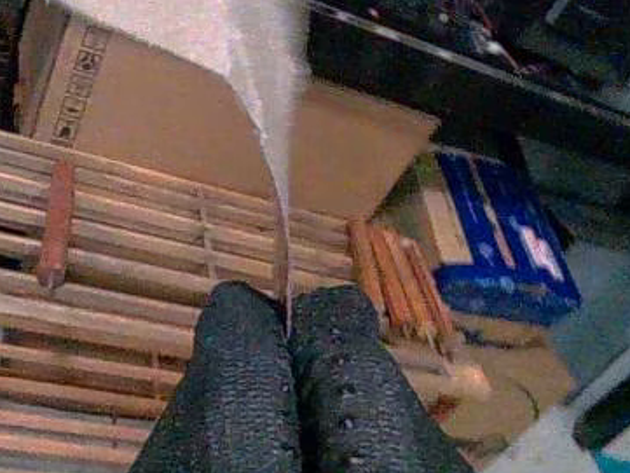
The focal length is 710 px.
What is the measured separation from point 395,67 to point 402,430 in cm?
75.4

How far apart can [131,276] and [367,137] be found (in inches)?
14.83

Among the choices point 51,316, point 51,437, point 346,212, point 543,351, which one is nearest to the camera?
point 51,316

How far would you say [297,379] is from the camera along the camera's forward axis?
7.7 centimetres

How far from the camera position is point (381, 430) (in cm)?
6.7

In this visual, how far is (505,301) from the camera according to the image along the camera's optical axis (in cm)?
99.5

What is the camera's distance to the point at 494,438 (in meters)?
1.159

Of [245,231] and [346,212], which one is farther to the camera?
[346,212]

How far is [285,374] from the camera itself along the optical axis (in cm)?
7.3

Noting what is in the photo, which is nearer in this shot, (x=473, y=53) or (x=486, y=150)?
(x=473, y=53)

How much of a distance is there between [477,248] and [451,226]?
0.046 meters

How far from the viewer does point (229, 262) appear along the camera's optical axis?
0.693 meters

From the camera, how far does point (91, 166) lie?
709mm

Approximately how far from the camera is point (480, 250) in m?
0.979

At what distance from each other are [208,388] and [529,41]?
2.769 feet

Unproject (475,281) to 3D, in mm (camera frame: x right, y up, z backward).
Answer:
(207, -59, -947)

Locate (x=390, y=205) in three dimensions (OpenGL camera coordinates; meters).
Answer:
(0.106, 0.045, -1.035)

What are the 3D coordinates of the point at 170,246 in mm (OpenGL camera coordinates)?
(-139, -10, -664)

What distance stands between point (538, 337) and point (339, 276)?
48.4cm

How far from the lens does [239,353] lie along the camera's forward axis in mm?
73

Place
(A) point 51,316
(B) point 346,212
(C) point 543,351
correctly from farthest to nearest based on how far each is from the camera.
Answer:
(C) point 543,351 > (B) point 346,212 > (A) point 51,316

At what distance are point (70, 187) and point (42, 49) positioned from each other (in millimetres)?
173
